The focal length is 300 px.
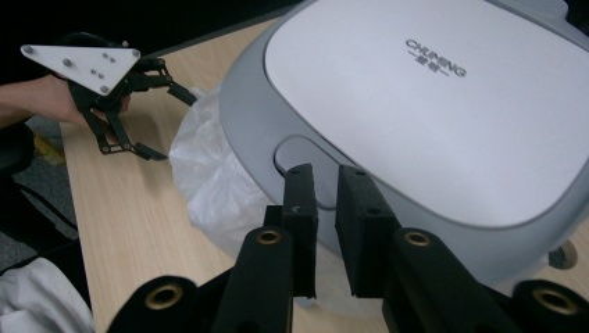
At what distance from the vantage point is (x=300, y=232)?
0.075m

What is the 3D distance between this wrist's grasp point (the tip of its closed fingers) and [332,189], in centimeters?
0.8

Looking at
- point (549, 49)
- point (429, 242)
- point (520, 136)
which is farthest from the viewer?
point (549, 49)

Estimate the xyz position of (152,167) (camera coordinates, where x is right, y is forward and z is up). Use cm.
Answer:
(-19.8, 42.1, -0.1)

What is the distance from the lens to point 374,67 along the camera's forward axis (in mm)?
162

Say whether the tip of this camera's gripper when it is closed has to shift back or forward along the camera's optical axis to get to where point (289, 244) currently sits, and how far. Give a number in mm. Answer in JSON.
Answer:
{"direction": "back", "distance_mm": 45}

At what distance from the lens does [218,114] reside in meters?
0.176

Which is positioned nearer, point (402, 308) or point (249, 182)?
point (402, 308)

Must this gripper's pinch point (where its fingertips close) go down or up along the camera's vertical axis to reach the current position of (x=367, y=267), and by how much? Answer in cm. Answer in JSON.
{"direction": "down", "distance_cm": 1.9}

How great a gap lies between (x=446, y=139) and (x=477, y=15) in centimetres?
9.7

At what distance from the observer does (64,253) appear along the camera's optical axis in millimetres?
460

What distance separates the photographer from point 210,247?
369mm

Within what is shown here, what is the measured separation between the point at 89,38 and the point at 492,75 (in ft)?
1.222

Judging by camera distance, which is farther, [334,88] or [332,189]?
[334,88]

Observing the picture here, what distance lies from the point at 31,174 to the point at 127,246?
104.8cm

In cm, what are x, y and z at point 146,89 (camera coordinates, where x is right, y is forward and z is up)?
(-19.4, 39.5, 10.1)

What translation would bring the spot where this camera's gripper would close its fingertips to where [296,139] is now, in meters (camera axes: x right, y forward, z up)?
(-0.008, 0.031, 0.019)

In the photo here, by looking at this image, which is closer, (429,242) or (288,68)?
(429,242)

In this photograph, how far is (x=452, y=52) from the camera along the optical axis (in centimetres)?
16.6

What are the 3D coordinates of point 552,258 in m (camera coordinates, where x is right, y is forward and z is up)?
(0.313, 0.364, -0.113)

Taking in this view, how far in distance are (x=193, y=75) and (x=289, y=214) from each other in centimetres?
48.5

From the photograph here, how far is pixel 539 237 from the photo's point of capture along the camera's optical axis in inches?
4.91

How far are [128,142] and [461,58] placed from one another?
356 mm

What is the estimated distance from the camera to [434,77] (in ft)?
0.519

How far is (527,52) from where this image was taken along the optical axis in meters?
0.168

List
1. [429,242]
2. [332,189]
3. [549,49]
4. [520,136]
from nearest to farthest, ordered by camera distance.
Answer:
[429,242] → [332,189] → [520,136] → [549,49]

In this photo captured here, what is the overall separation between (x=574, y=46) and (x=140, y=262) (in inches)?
17.00
